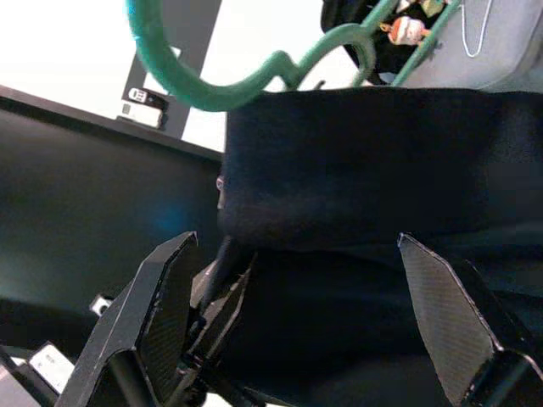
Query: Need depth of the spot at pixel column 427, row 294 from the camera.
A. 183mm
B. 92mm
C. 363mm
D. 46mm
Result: B.
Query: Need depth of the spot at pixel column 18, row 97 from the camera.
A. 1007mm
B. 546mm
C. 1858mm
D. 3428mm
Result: A.
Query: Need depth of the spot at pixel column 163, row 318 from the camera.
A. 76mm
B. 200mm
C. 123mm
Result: A.
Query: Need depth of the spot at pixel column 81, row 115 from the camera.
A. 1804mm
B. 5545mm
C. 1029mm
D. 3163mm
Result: C.
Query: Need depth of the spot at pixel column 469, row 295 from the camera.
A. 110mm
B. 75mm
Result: B.
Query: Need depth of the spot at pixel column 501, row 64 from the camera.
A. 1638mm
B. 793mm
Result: B.
